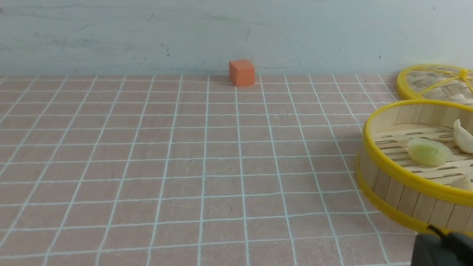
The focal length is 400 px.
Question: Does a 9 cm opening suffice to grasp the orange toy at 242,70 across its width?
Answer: Yes.

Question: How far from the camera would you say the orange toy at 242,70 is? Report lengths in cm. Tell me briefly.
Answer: 68.5 cm from the camera.

